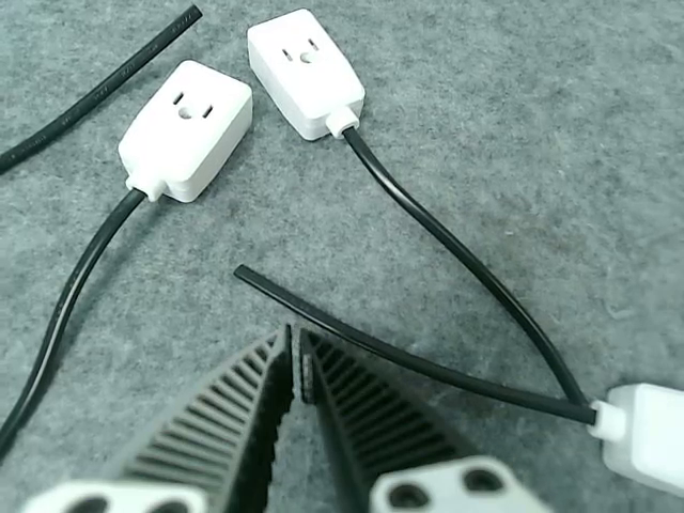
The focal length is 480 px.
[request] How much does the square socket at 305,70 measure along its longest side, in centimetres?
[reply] 5.3 centimeters.
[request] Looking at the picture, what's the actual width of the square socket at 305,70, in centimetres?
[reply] 3.2 centimeters.
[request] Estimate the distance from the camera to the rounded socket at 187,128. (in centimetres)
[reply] 16.6 centimeters.
